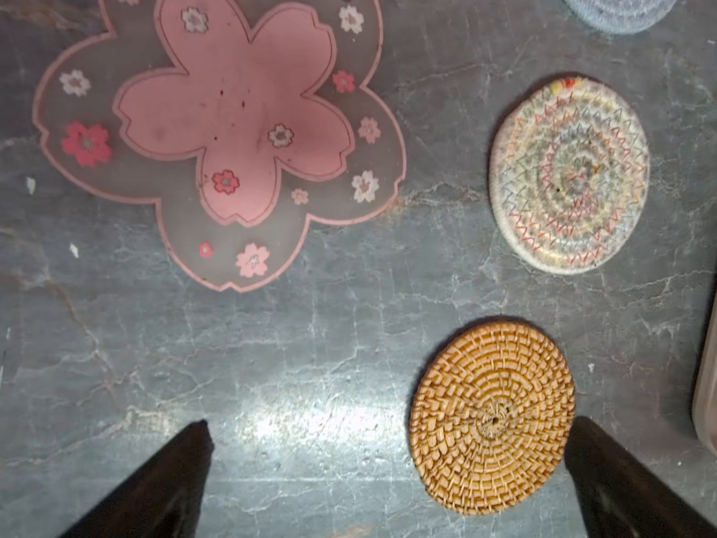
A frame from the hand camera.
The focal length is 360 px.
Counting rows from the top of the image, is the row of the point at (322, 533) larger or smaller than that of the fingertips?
Larger.

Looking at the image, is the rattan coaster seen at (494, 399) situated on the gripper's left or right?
Right.

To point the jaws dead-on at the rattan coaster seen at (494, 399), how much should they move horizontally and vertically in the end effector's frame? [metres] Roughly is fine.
Right by 0.06 m, down by 0.09 m.

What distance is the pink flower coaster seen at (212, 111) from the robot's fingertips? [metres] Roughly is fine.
0.15 m.

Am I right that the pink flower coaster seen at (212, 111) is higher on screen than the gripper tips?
Yes.

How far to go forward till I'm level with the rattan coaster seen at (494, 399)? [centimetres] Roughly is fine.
9 cm.

